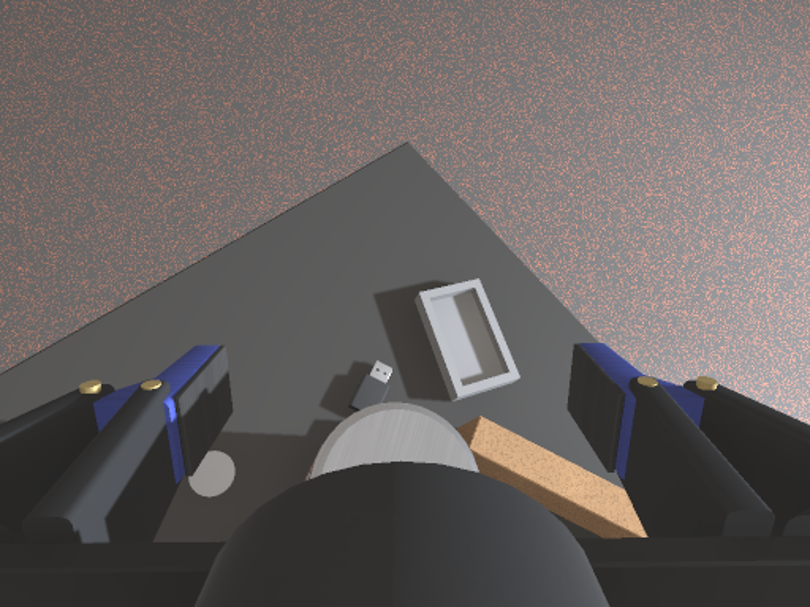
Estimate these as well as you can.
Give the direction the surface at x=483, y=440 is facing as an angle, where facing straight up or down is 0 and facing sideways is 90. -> 1 degree
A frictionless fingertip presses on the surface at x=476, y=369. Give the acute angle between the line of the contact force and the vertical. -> 0 degrees
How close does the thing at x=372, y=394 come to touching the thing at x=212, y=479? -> 0.075 meters
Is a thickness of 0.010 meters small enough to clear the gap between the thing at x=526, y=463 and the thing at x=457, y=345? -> Yes
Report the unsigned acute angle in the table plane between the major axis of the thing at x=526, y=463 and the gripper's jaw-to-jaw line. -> 25 degrees
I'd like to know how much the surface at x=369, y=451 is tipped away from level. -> 0 degrees
